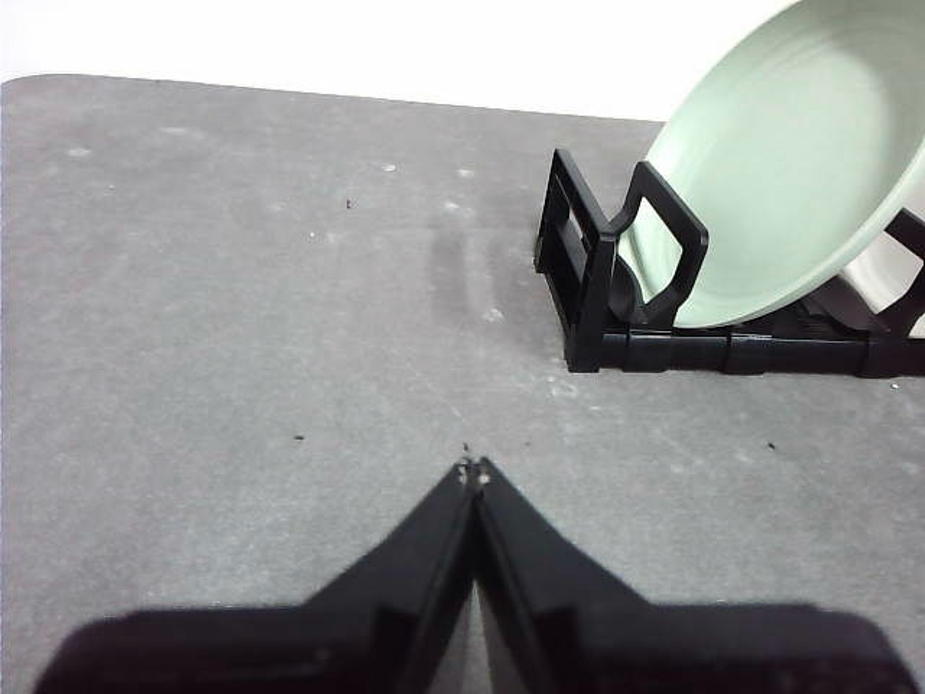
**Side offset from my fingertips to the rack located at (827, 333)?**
Close to 0.200 m right.

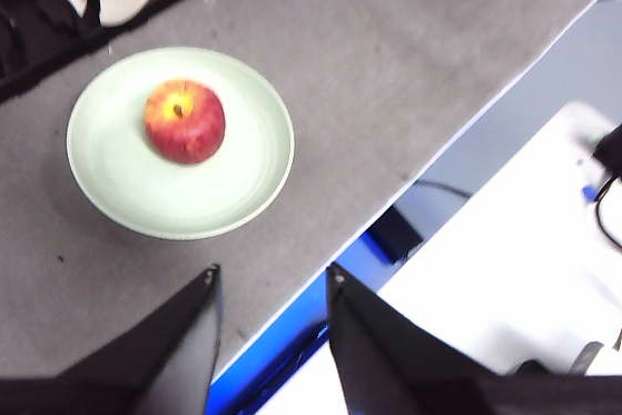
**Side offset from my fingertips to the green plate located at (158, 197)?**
Close to 0.102 m left.

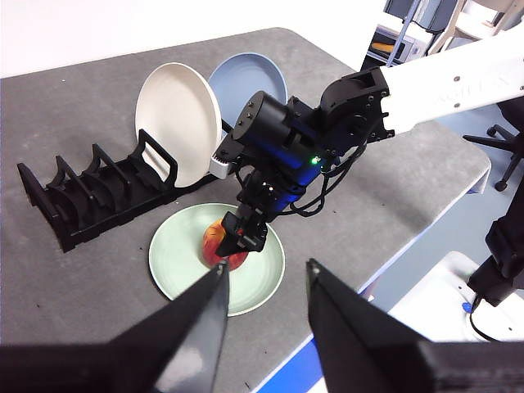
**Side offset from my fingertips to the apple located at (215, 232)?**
Close to 0.075 m left.

